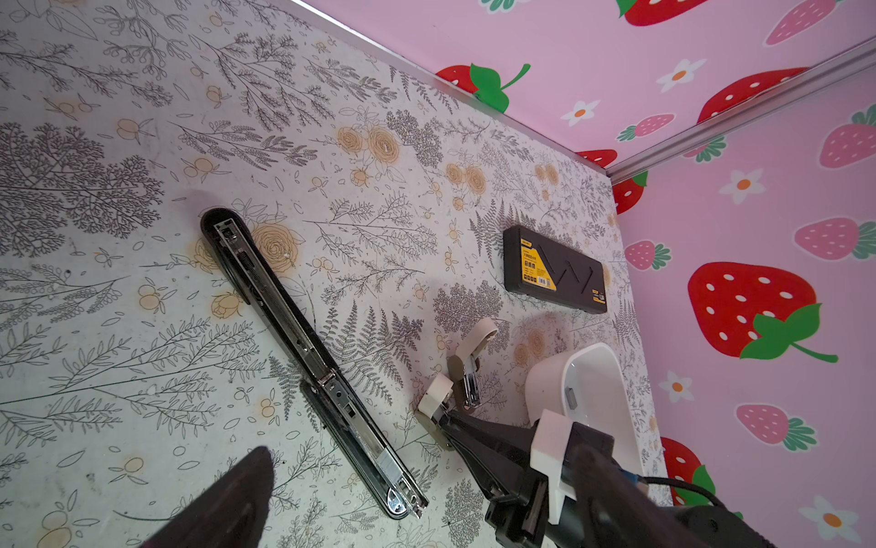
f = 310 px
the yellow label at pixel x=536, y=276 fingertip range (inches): 15
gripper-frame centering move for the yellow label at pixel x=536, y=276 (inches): 6 right, 4 down
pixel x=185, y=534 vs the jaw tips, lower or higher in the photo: lower
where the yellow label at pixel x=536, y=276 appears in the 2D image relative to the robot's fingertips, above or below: above
